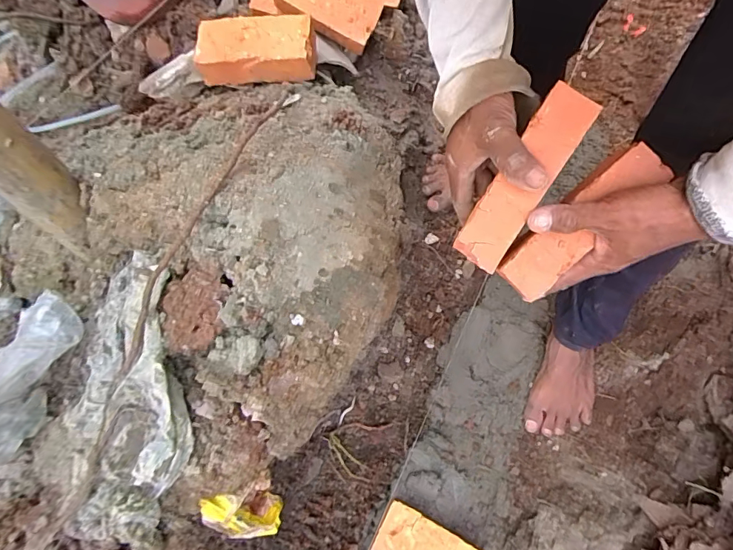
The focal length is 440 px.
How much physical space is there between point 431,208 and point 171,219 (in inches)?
20.32

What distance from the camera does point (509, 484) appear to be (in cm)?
66.6

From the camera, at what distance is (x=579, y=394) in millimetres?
687

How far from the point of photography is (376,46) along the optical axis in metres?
0.76

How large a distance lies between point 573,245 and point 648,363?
16.82 inches

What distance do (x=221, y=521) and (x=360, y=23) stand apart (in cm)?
68.9

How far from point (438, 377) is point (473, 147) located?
50.6 centimetres

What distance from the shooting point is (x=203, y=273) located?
420mm

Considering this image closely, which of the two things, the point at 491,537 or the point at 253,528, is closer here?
the point at 253,528

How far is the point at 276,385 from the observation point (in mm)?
416

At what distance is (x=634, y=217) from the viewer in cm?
31.5

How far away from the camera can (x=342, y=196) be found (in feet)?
1.46

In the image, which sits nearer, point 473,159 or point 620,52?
point 473,159

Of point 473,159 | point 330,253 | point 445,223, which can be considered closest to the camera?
point 473,159

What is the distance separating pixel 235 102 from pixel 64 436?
43.1 centimetres

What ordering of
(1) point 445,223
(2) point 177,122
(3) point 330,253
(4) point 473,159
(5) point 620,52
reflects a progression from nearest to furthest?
1. (4) point 473,159
2. (3) point 330,253
3. (2) point 177,122
4. (1) point 445,223
5. (5) point 620,52

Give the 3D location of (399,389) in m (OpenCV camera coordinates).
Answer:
(0.057, 0.191, 0.736)

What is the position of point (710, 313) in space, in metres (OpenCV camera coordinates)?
(0.514, 0.057, 0.614)

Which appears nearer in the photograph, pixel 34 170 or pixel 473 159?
pixel 473 159

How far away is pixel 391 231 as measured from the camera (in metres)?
0.46

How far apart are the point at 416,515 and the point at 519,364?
0.30m

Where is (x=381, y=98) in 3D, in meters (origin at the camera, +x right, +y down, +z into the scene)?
(0.029, -0.305, 0.768)

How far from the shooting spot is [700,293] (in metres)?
0.64
